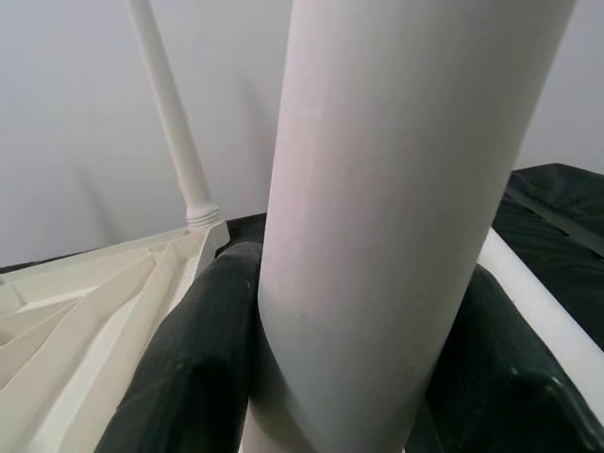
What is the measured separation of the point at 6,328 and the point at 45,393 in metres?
0.11

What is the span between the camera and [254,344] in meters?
0.07

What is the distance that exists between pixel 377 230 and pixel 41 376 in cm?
31.6

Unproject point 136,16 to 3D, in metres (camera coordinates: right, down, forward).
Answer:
(-0.172, -0.214, 0.394)

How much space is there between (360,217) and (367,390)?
0.03 m

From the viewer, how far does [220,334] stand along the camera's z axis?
0.06 meters

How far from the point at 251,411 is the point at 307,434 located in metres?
0.01

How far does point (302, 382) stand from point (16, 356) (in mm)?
339

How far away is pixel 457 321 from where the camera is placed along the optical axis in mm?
65

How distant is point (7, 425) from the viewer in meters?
0.24

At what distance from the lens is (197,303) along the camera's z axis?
0.202 ft

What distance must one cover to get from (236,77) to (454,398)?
0.56 m

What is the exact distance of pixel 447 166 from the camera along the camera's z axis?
53 mm

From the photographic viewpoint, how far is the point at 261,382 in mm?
67

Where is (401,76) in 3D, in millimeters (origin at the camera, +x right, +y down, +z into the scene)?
(13, -19, 51)

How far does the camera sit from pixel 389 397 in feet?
0.20

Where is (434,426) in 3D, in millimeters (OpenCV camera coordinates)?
(24, 37, 68)

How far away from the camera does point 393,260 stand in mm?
54
